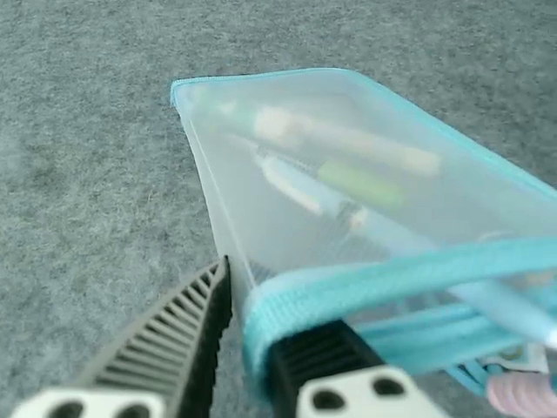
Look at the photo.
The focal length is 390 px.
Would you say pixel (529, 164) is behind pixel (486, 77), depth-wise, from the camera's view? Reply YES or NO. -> NO.
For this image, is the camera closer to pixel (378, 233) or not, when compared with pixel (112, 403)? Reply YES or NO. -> NO.
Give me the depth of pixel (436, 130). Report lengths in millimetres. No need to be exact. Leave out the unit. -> 258
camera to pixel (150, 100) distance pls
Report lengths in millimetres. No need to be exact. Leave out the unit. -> 271
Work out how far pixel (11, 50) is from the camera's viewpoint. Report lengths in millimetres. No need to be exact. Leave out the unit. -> 294
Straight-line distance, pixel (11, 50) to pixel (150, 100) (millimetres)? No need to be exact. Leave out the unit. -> 122
